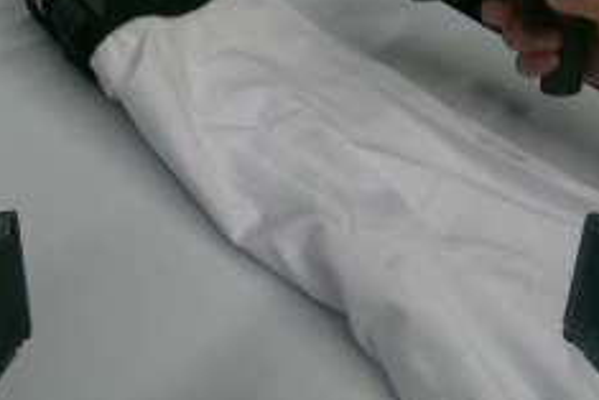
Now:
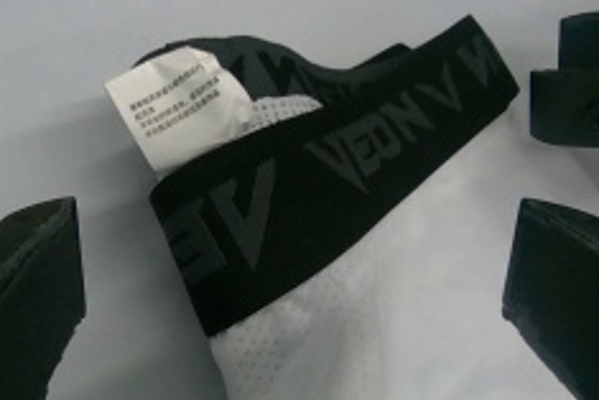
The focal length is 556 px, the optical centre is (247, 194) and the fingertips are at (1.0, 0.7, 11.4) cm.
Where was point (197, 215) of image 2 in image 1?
out of view
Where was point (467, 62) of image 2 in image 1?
out of view
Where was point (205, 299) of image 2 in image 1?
[80, 38]
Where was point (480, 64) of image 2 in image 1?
out of view
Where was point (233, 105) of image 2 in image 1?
out of view
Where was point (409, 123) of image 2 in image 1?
out of view
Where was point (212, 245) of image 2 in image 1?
[78, 10]
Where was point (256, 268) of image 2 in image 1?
[102, 16]
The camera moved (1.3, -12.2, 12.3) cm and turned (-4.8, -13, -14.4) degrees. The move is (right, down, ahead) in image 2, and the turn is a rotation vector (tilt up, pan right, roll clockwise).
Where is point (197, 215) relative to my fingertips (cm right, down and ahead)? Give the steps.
Match in image 1: out of view, so can't triangulate
Depth ≈ 12.2 cm
Right of the camera = (x - centre x) × depth / focal length = (197 - 247) × 12.2 / 556 = -1.1 cm
Down from the camera = (y - centre y) × depth / focal length = (215 - 194) × 12.2 / 556 = 0.5 cm
From the fingertips = (right, down, depth) - fingertips = (-1.1, 0.5, 12.2) - (1.0, 0.7, 11.4) = (-2.1, -0.2, 0.8) cm
Is that point where the fingertips would close? maybe
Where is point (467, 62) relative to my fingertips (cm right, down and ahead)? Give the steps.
Match in image 1: out of view, so can't triangulate
Depth ≈ 19.9 cm
Right of the camera = (x - centre x) × depth / focal length = (467 - 247) × 19.9 / 556 = 7.9 cm
Down from the camera = (y - centre y) × depth / focal length = (62 - 194) × 19.9 / 556 = -4.7 cm
From the fingertips = (right, down, depth) - fingertips = (7.9, -4.7, 19.9) - (1.0, 0.7, 11.4) = (6.9, -5.4, 8.5) cm
Is that point where the fingertips would close? no
